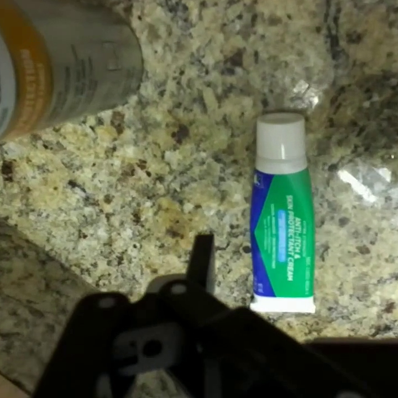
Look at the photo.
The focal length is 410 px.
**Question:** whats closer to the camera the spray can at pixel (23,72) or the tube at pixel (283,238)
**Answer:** The spray can.

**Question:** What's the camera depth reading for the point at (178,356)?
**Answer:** 118 millimetres.

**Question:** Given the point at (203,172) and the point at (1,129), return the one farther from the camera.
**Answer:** The point at (203,172).

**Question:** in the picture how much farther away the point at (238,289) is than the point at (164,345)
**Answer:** 121 millimetres.

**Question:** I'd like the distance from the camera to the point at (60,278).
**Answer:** 255 millimetres.

